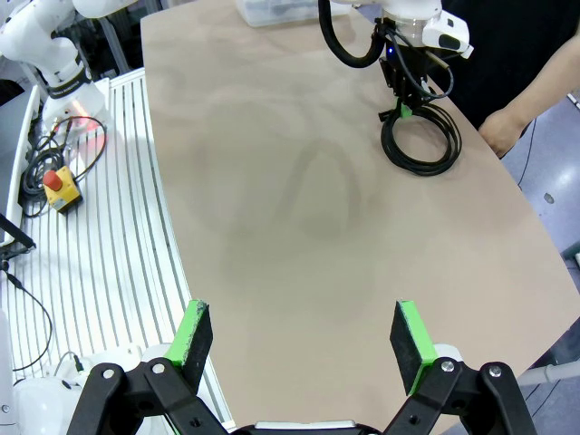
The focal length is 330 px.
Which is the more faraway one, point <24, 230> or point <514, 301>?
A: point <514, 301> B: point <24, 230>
B
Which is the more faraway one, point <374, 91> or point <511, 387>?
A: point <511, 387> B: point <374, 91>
B
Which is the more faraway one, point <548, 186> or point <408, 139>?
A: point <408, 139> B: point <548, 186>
B
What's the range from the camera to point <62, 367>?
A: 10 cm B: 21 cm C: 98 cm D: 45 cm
D
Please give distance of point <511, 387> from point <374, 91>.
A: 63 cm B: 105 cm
A
